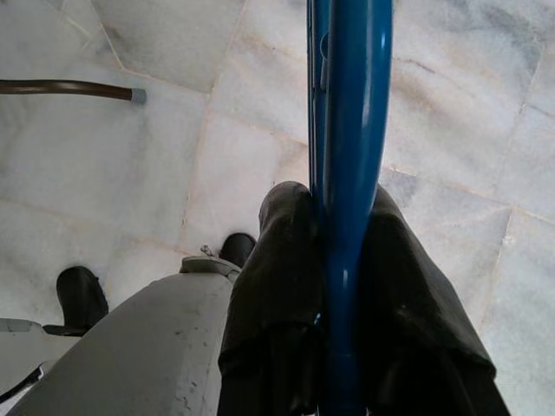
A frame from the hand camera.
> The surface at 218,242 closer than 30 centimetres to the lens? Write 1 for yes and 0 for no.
0
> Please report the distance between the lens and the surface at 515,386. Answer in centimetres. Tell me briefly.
The depth of the surface at 515,386 is 61.6 centimetres.
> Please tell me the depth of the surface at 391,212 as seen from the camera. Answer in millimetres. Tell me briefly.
The surface at 391,212 lies at roughly 71 millimetres from the camera.
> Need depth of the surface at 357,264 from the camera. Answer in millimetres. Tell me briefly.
The camera is separated from the surface at 357,264 by 64 millimetres.
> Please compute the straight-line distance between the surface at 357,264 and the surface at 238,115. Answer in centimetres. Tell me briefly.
distance from the surface at 357,264 to the surface at 238,115 is roughly 58.3 centimetres
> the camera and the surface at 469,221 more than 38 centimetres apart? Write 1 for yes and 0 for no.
1
